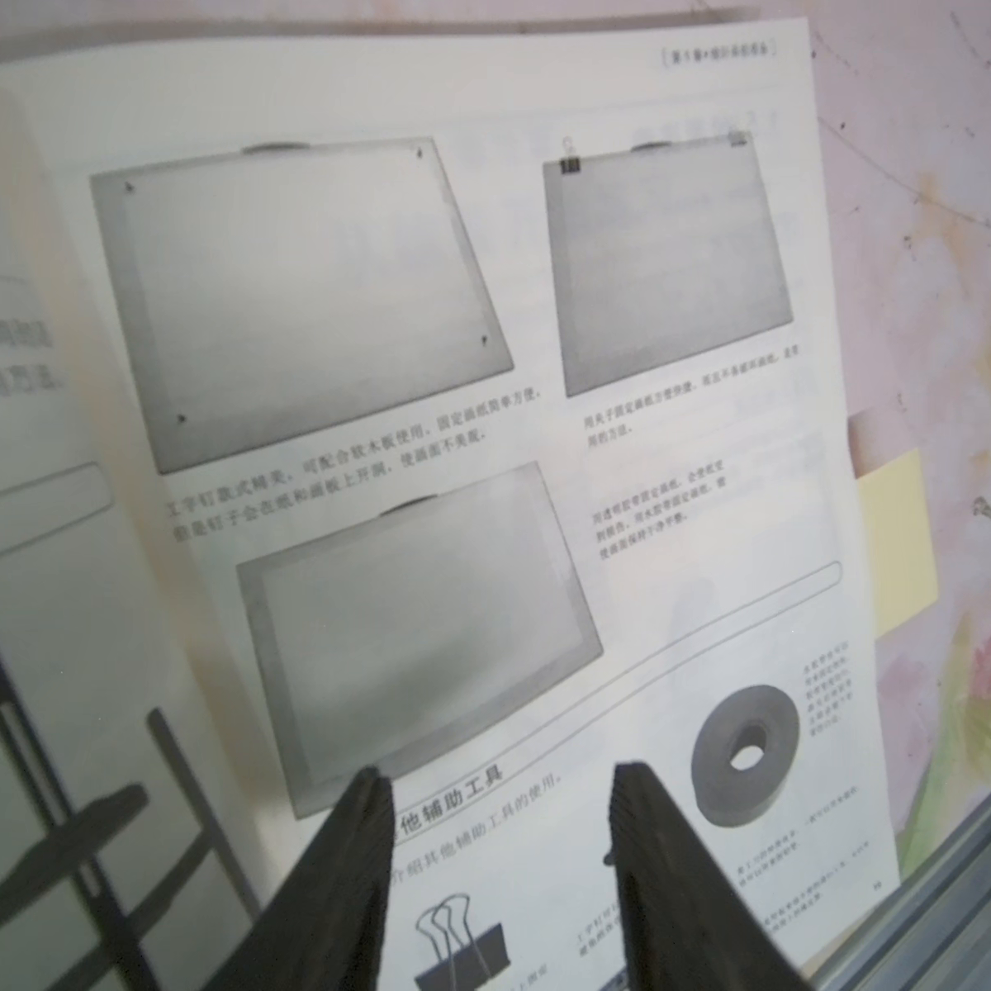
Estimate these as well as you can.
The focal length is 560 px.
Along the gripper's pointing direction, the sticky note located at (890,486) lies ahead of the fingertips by 109 mm.
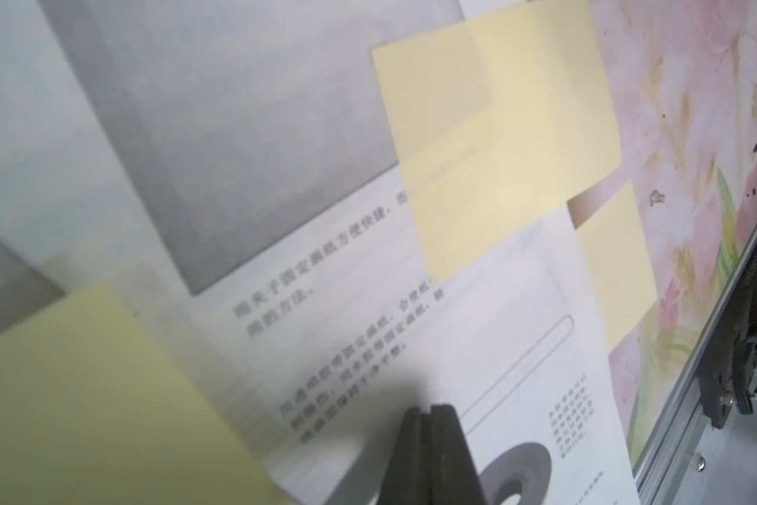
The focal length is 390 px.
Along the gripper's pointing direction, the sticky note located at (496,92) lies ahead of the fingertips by 41 mm.
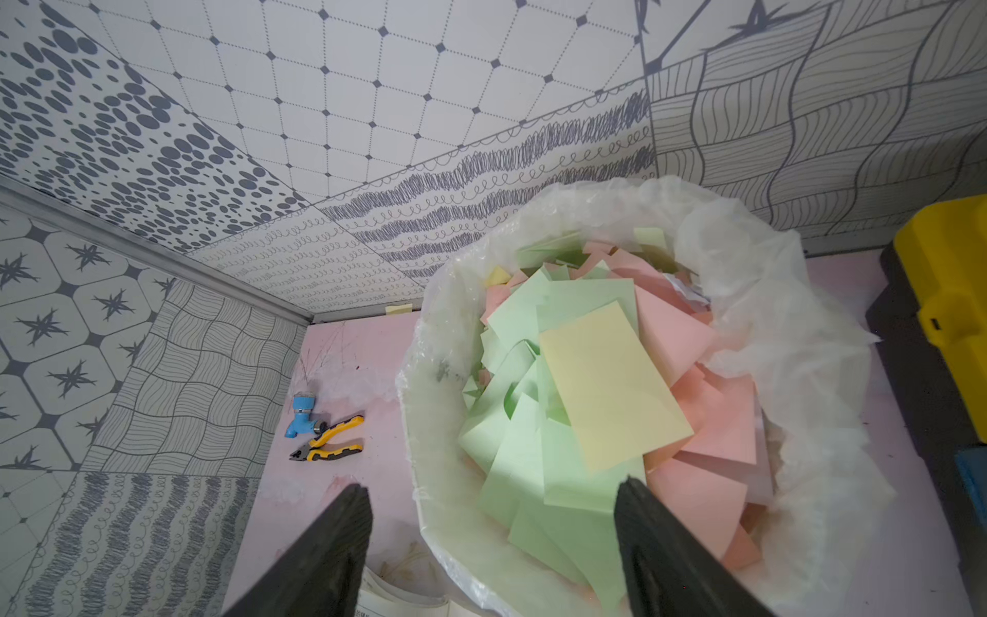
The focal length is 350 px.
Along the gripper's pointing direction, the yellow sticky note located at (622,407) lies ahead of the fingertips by 73 mm.
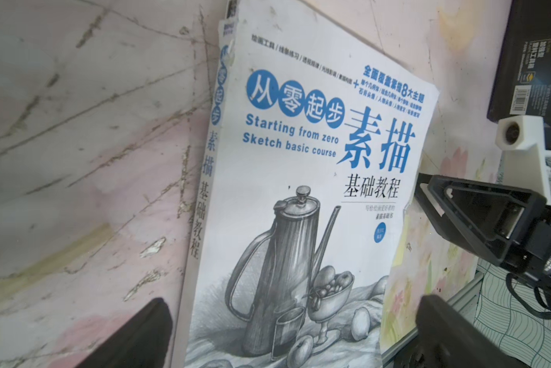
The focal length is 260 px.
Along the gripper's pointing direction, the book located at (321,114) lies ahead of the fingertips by 101 mm.
